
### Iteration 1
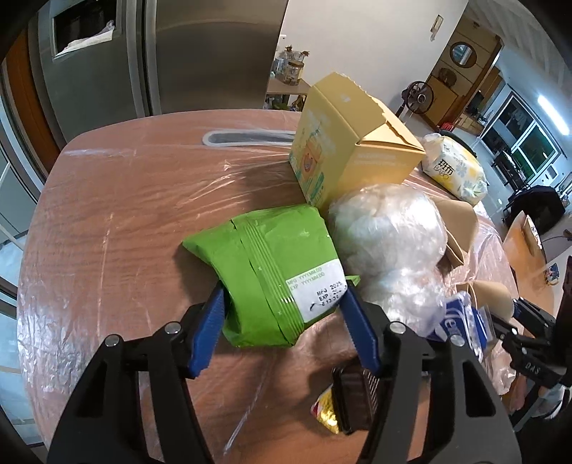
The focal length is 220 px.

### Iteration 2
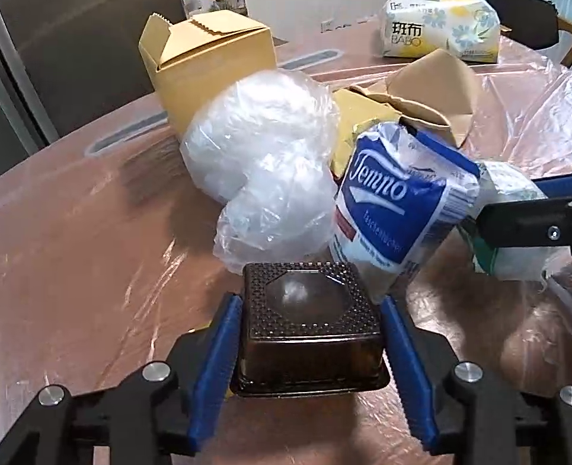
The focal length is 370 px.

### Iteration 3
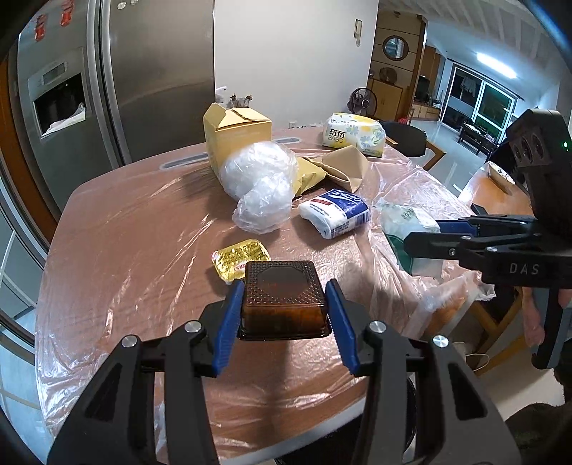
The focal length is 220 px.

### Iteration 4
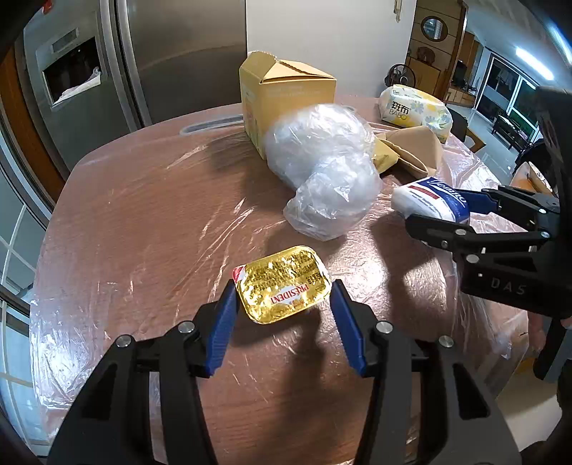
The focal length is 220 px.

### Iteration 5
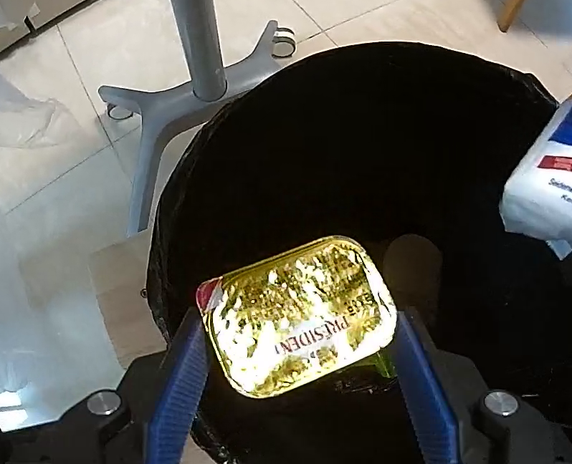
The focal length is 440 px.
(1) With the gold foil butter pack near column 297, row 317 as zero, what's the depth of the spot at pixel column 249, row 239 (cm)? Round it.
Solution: 11
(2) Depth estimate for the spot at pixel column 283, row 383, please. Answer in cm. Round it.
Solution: 11
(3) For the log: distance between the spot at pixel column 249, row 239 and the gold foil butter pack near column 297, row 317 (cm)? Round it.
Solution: 11
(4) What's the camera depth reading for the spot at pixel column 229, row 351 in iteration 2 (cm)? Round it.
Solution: 10
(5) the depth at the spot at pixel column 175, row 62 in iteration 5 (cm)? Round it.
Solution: 98
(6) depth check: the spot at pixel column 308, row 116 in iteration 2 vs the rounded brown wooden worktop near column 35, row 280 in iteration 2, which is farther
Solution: rounded brown wooden worktop near column 35, row 280 in iteration 2
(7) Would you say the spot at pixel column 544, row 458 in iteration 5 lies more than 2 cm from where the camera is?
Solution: yes
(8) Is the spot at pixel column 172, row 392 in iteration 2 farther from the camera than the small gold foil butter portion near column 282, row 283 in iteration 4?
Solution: no
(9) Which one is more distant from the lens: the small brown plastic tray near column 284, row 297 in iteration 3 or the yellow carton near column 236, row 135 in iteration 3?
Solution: yellow carton
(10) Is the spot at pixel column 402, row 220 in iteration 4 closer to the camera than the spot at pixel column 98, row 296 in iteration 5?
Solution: yes
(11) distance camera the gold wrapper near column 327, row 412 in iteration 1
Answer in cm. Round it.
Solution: 10
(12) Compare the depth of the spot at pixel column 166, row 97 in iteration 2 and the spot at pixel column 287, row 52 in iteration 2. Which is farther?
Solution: spot at pixel column 287, row 52 in iteration 2
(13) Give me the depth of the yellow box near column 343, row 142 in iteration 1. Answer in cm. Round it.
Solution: 13
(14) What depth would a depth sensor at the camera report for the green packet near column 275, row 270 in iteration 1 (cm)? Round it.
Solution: 11
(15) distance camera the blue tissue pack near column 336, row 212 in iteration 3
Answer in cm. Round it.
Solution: 22
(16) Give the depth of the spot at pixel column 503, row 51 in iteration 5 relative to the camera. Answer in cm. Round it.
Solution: 104
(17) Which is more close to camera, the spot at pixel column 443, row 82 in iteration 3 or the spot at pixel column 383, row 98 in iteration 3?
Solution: spot at pixel column 383, row 98 in iteration 3
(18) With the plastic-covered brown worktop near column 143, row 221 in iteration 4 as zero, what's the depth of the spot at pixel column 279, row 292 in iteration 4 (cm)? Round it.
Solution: -6
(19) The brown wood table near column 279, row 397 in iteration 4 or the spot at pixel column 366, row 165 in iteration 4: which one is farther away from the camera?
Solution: spot at pixel column 366, row 165 in iteration 4
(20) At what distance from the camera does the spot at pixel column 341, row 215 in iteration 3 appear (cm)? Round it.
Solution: 22
